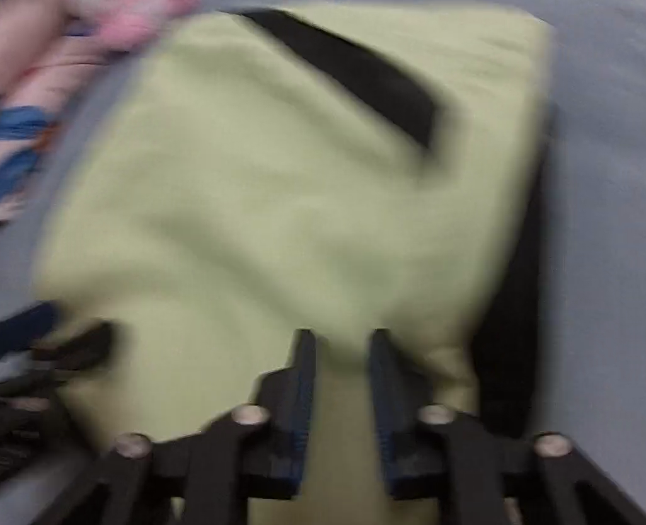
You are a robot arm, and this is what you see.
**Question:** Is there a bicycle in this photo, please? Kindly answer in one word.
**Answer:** No

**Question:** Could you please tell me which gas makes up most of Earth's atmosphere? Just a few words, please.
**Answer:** Nitrogen gas

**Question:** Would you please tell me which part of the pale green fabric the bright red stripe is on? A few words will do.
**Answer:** The stripe is black, near the top.

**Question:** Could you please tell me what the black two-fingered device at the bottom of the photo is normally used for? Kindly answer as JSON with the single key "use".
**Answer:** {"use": "gripping and picking up objects"}

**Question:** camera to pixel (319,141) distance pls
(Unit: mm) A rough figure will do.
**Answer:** About 148 mm

